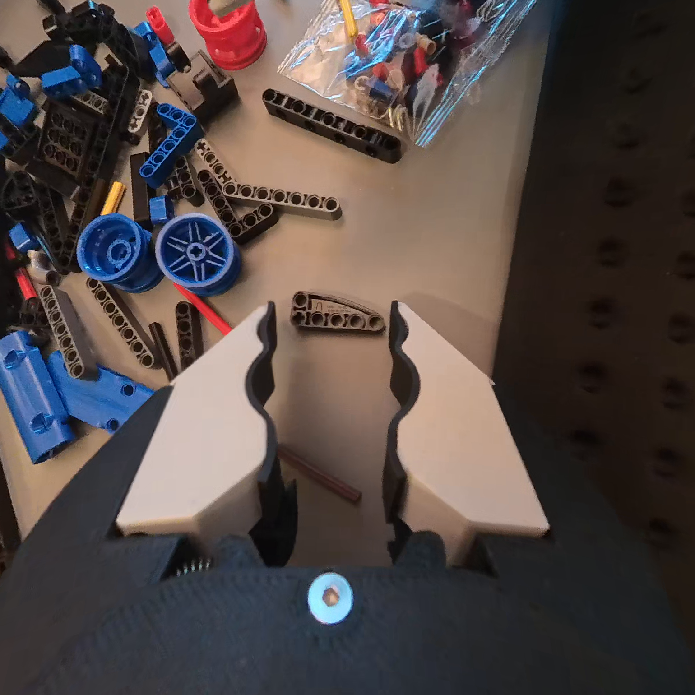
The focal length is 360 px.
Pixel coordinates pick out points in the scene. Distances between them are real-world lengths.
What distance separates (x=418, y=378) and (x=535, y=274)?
0.242 ft

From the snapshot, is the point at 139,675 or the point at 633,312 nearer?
the point at 139,675

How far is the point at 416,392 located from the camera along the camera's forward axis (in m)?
0.09

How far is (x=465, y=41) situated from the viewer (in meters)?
0.16

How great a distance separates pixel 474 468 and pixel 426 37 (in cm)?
18.4

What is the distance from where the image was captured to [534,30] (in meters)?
0.16

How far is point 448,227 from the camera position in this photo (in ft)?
0.51

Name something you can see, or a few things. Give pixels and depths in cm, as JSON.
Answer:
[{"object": "red hub", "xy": [228, 30], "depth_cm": 16.2}, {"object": "small black curved panel", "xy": [336, 318], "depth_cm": 15.5}, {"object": "long black beam", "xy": [331, 123], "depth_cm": 16.6}, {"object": "thin dark axle", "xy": [319, 472], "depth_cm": 14.5}]

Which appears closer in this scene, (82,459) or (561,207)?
(561,207)

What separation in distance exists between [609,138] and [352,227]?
9.8 centimetres

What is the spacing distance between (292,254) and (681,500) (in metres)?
0.16

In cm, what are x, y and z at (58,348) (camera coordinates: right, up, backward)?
(-13.9, 0.0, -16.9)

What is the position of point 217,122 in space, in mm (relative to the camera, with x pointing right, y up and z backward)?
(-65, 111, -177)

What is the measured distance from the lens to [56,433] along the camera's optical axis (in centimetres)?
15.1

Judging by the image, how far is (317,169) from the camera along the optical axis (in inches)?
6.59

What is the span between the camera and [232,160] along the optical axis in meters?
0.17

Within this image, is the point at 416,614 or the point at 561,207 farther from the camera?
the point at 561,207

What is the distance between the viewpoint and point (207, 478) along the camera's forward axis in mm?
69
